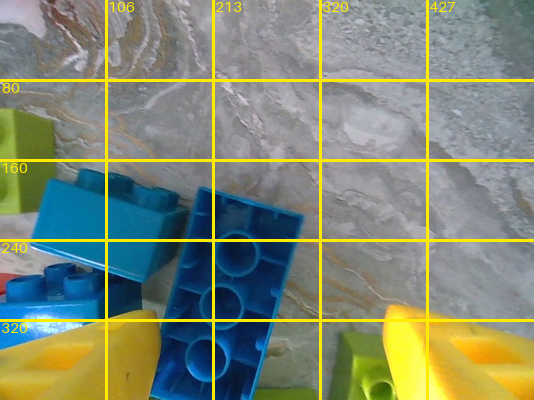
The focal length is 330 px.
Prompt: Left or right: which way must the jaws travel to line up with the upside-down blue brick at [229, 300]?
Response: left

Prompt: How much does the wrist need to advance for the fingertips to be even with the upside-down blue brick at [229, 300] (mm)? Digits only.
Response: 14

